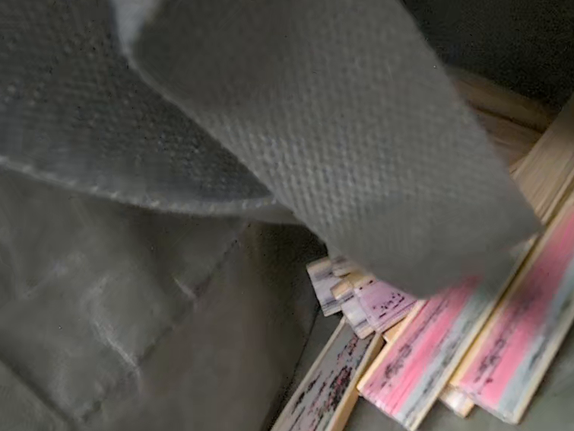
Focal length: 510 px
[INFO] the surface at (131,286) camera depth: 7.4 in
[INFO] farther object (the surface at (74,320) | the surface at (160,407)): the surface at (160,407)
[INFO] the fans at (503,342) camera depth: 8.8 in
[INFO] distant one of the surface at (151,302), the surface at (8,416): the surface at (151,302)
